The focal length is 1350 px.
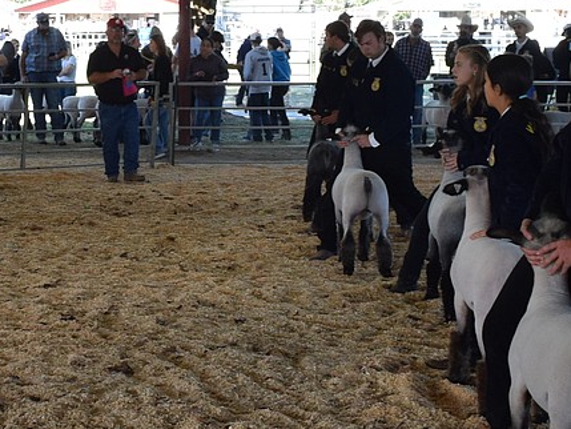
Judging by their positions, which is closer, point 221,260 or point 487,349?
point 487,349

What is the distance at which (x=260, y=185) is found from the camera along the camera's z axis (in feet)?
44.9

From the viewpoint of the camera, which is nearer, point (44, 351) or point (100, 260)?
point (44, 351)

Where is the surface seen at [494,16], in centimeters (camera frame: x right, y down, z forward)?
(739, -699, 4765)

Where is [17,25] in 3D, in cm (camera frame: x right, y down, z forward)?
(-926, -652, 4674)

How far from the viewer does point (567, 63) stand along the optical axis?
1824 centimetres

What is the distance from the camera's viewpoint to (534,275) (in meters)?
4.42

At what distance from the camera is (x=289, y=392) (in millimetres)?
5778

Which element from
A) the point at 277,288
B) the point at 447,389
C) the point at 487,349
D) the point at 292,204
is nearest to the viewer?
the point at 487,349

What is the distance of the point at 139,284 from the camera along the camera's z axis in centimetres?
821

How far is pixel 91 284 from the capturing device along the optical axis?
818 centimetres

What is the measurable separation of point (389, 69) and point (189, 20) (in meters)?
10.1

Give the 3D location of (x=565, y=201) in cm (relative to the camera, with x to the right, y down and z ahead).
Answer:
(89, -4, 426)

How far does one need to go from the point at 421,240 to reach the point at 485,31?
34140mm

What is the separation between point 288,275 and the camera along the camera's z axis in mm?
8561

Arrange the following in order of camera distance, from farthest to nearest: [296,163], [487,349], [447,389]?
[296,163] → [447,389] → [487,349]

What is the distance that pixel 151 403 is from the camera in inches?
219

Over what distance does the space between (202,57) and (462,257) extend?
13.4 metres

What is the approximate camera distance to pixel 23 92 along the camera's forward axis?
52.9 feet

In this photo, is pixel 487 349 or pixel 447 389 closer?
pixel 487 349

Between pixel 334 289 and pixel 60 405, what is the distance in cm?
286

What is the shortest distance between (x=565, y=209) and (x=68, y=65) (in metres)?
21.0

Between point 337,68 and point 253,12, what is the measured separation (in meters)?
32.3
